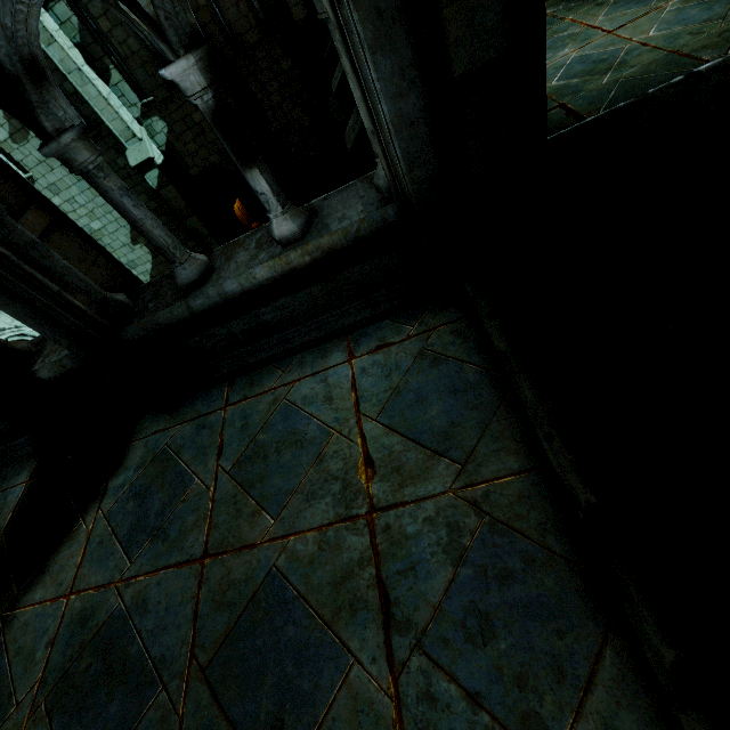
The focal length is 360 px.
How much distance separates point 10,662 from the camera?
2.88 meters

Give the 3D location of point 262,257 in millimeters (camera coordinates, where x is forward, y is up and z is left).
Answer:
(3020, 892, 845)

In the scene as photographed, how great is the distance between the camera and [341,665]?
2.02 metres

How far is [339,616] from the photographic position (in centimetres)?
217

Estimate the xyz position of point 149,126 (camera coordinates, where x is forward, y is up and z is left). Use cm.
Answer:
(1163, 762, 685)

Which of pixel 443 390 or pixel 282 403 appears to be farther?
pixel 282 403

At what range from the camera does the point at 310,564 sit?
2.41 metres

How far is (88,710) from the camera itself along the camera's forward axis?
2.43 meters

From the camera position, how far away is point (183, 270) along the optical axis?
3066 mm

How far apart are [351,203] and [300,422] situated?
6.11 ft

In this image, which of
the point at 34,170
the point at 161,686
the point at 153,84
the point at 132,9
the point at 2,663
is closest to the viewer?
the point at 132,9

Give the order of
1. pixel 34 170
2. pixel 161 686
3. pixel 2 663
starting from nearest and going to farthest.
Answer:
pixel 161 686
pixel 2 663
pixel 34 170

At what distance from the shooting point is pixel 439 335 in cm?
308

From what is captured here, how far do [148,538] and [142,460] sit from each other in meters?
0.89

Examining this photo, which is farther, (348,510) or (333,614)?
(348,510)

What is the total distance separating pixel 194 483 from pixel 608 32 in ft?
19.6

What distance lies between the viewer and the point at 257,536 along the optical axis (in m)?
2.67

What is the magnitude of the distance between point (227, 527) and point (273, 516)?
0.41m

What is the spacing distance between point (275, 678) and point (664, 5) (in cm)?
656

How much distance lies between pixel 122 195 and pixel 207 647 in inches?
123

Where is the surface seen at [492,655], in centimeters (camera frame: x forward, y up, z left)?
(181, -144, -63)

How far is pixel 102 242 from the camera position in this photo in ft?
46.3

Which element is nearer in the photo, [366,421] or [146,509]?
[366,421]
